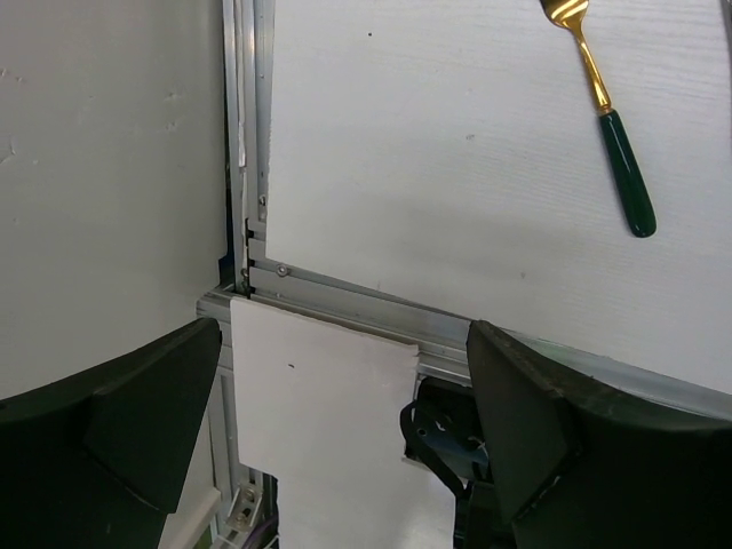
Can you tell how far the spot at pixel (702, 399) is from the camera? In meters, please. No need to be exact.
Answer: Maybe 0.31 meters.
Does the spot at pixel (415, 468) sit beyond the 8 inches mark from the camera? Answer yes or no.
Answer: yes
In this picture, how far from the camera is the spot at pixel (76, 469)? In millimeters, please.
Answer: It's about 76 millimeters away.
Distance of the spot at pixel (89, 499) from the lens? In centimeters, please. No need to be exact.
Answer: 8 centimeters, roughly.
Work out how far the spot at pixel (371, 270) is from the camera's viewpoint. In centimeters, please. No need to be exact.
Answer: I'd estimate 37 centimeters.
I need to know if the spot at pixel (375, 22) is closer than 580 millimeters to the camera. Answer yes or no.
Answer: yes
